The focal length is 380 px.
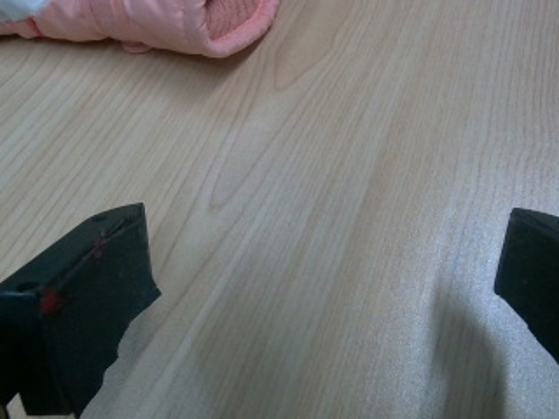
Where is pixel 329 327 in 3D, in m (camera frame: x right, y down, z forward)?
(0.014, 0.033, 0.107)

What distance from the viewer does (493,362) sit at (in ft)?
0.321

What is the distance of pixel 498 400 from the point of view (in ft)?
0.307

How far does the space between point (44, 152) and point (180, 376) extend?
4.25 inches

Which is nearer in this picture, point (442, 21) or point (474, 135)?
point (474, 135)

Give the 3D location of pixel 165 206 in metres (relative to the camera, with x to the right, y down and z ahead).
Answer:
(-0.040, -0.001, 0.134)

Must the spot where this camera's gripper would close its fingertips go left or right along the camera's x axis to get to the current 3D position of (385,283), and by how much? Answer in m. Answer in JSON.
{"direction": "right", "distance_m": 0.019}

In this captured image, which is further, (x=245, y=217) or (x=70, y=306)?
(x=245, y=217)

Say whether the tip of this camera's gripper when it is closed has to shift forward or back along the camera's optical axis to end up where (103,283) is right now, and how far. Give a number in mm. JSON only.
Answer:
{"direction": "back", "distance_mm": 38}

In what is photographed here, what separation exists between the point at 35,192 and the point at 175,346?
0.084 meters

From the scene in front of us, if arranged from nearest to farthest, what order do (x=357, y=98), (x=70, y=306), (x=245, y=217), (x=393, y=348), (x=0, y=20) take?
(x=70, y=306)
(x=393, y=348)
(x=245, y=217)
(x=357, y=98)
(x=0, y=20)

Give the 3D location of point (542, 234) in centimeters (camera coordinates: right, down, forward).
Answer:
(5.2, 0.5, 7.3)

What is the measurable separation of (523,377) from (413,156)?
0.074 metres

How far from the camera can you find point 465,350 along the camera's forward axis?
100 mm

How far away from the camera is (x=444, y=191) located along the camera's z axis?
124mm

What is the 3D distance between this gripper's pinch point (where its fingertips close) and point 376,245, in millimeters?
19

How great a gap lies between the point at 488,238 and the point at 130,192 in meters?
0.122

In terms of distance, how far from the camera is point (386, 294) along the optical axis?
0.110m

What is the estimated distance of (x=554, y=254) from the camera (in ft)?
0.230

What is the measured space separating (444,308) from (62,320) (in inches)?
3.69

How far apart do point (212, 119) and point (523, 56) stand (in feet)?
0.421

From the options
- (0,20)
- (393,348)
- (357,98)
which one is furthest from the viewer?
(0,20)

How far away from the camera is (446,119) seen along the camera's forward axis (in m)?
0.139

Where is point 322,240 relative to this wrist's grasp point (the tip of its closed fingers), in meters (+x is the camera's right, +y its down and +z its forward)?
(0.001, 0.002, 0.008)

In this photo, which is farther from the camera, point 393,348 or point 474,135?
point 474,135

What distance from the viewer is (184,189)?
0.137 metres

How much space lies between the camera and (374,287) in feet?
0.365
